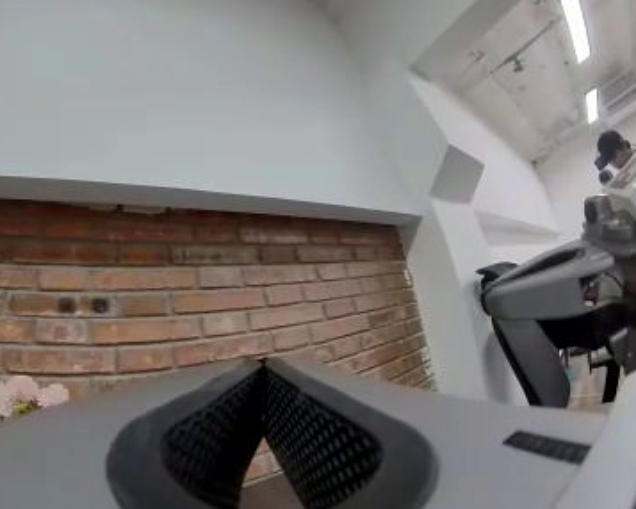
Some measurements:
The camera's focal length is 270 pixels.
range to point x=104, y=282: 477 millimeters
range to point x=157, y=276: 558 millimeters
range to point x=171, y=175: 509 millimeters
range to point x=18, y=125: 305 millimeters
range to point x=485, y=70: 2434 millimeters
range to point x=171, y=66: 593 millimeters
